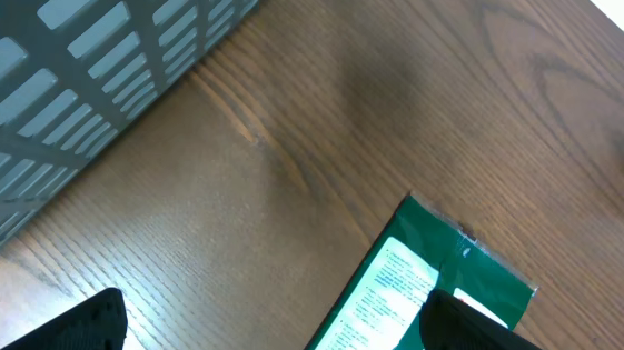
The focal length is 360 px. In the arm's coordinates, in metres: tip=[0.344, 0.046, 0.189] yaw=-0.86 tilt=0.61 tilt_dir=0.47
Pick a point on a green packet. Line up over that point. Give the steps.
Green packet: pixel (365, 348)
Spot straight below the gripper: (229, 257)
Error right in the image ≈ 0.107 m
Error up in the image ≈ -0.070 m
Image right, in the arm's axes = (cos(yaw), sin(yaw)) = (cos(-0.86), sin(-0.86)) = (0.652, -0.758)
Image up, in the arm's axes = (-sin(yaw), cos(yaw)) = (0.758, 0.652)
Move = error right × image right + error up × image up = 0.107 × (0.652, -0.758) + (-0.070) × (0.758, 0.652) = (0.017, -0.127) m
Goal = tip + move = (0.344, 0.046) + (0.017, -0.127) = (0.361, -0.081) m
Length of the move = √(0.017² + (-0.127)²) = 0.128 m
Lined up before the move (within 0.02 m)? 0.128 ≥ 0.02, so no
